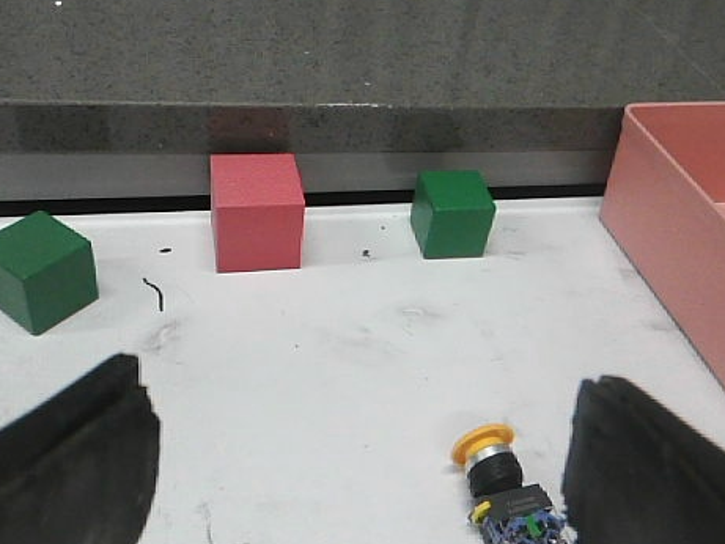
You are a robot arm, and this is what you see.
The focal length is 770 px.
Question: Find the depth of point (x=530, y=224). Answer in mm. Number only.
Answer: 632

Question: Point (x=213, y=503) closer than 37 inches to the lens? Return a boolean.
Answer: True

